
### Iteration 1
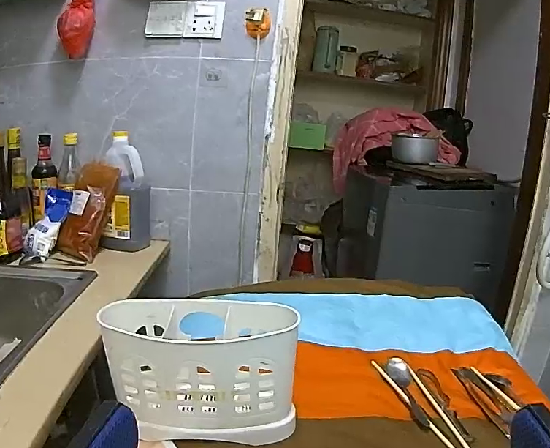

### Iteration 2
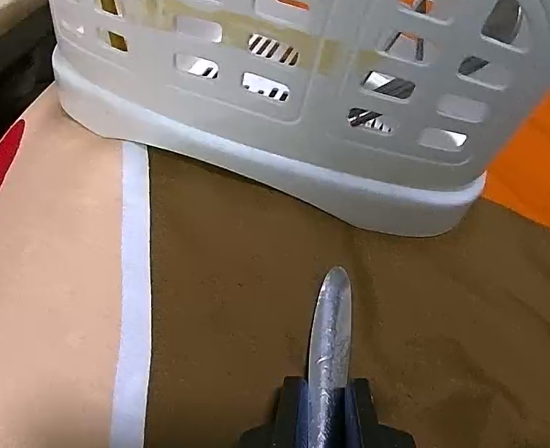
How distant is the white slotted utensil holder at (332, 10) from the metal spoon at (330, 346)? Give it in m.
0.088 m.
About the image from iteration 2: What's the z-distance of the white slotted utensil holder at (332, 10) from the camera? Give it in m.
0.099 m.
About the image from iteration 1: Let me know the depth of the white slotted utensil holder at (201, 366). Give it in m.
0.369 m.
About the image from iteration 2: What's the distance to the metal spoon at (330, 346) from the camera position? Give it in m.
0.121 m.
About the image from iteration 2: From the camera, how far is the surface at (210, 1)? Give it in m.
0.106 m.
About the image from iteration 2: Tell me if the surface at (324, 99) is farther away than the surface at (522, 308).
No.
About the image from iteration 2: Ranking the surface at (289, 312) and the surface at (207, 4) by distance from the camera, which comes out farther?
The surface at (289, 312).
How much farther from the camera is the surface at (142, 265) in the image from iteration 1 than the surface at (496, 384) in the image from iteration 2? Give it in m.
0.731 m.
